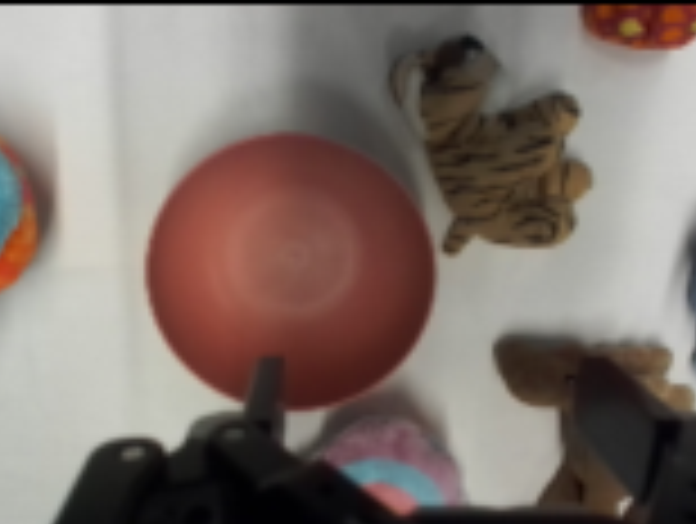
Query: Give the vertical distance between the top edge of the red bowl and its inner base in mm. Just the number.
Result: 51
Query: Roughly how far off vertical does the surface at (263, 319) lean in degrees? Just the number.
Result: 71
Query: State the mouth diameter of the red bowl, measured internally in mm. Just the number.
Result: 168
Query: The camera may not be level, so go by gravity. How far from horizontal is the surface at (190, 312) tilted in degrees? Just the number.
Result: 62
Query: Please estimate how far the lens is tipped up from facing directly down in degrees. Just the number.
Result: 16
